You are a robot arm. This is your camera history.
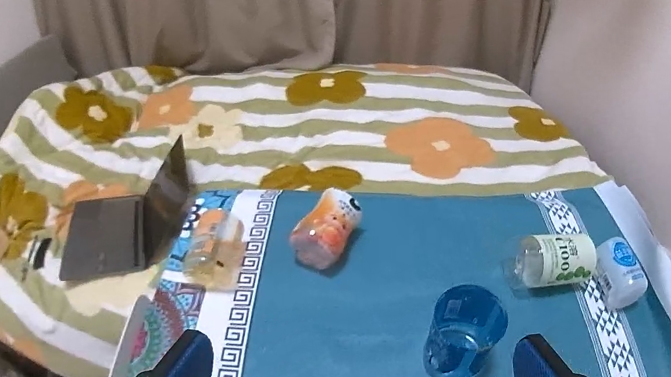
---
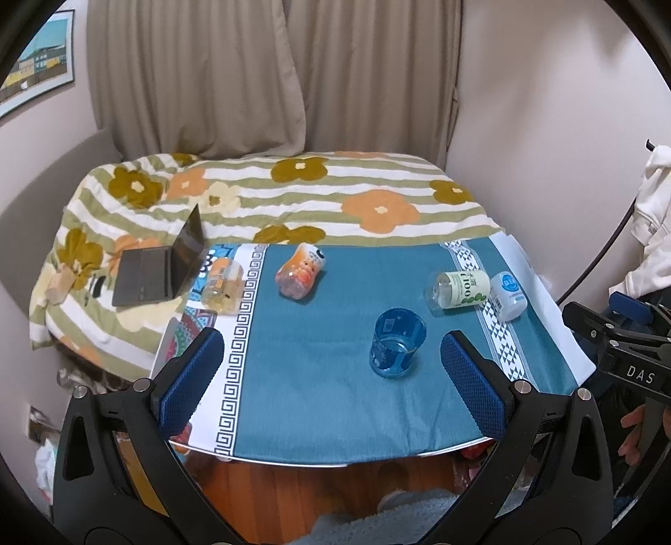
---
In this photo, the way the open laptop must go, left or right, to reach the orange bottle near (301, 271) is right.
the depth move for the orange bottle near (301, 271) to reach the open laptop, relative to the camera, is farther
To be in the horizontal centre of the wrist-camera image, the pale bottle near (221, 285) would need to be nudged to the right.
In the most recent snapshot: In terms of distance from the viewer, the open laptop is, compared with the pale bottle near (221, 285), farther.
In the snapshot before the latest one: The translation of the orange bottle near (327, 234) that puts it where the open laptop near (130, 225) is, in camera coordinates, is 51.7 centimeters left, 1.8 centimeters up and 33.5 centimeters forward.
